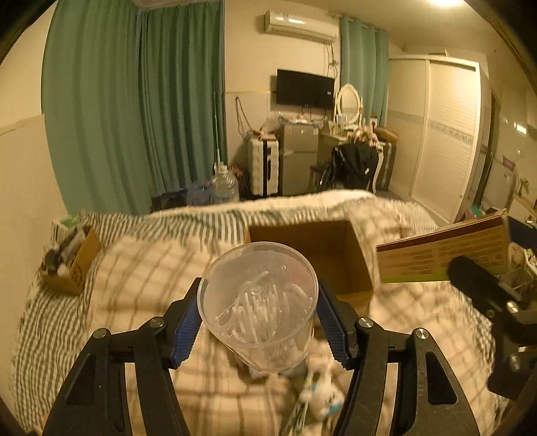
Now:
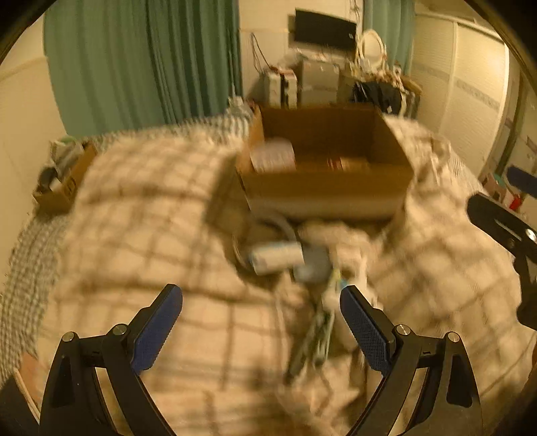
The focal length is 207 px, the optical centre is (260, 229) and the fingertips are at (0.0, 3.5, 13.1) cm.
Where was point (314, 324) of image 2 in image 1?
[293, 408]
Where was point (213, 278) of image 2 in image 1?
[226, 384]
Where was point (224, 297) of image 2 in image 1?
[234, 395]
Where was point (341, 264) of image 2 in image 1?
[313, 368]
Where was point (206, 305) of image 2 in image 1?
[222, 400]
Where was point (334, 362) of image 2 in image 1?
[310, 427]
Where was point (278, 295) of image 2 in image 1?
[269, 387]
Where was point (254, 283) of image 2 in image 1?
[252, 382]
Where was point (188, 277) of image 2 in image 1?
[208, 385]
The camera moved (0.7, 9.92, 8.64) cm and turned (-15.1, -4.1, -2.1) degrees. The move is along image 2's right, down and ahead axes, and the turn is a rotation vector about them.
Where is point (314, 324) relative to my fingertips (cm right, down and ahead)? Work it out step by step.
Match in image 1: (293, 408)
Lens distortion: too large to triangulate
Estimated depth: about 16.0 cm
Right of the camera: about 4.6 cm
Down from the camera: about 8.1 cm
Offset = (right, down, depth) - fingertips = (4.6, 8.1, 16.0) - (0.0, 3.5, 13.1) = (4.6, 4.6, 2.9) cm
Between the fingers? no
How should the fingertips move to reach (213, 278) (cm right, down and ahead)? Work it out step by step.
Match in image 1: (226, 384)
Lens distortion: too large to triangulate
Estimated depth: about 19.2 cm
Right of the camera: about -4.5 cm
Down from the camera: about 4.7 cm
Offset = (right, down, depth) - fingertips = (-4.5, 4.7, 19.2) - (0.0, 3.5, 13.1) = (-4.5, 1.2, 6.1) cm
Between the fingers? no
